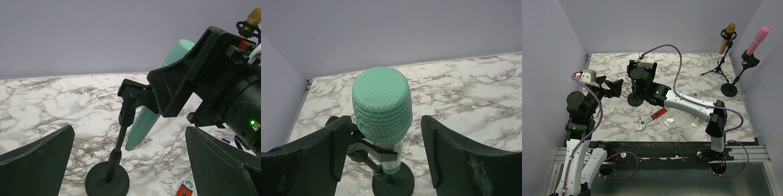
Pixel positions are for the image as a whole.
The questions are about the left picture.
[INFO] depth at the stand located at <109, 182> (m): 0.468
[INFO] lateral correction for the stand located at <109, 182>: left
